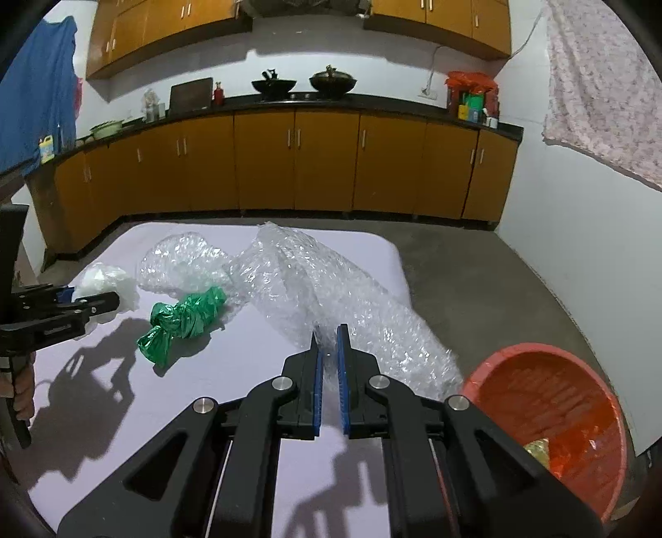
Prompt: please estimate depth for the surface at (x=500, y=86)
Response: around 1.281 m

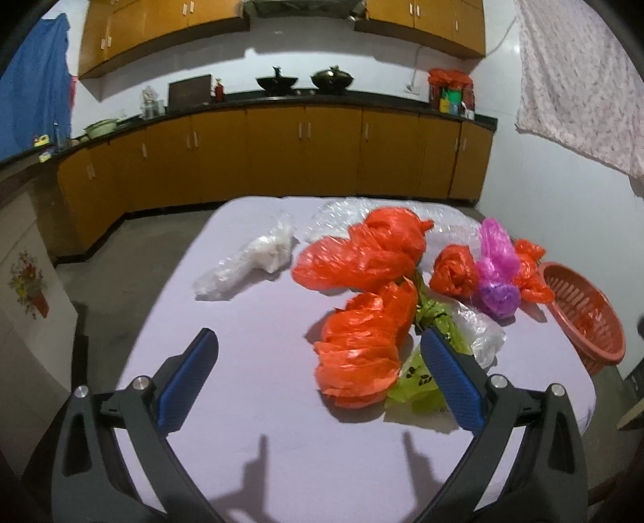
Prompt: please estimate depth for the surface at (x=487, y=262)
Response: around 0.242 m

